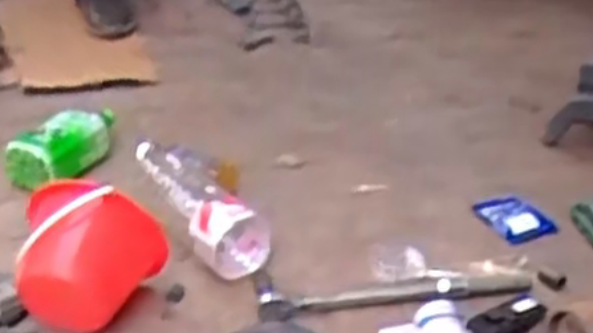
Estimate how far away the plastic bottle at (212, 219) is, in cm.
143.9
